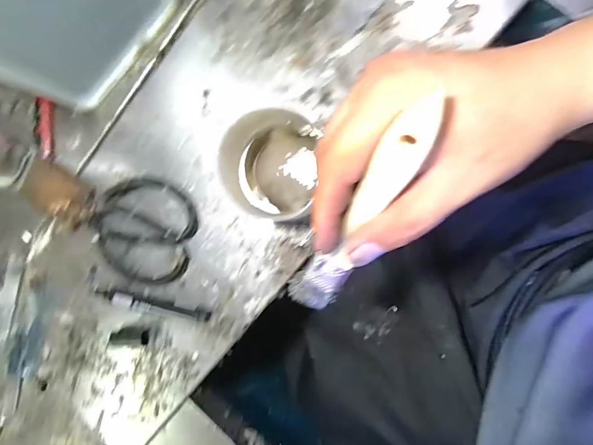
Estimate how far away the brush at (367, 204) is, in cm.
18.2
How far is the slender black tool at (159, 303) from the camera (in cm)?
35.5
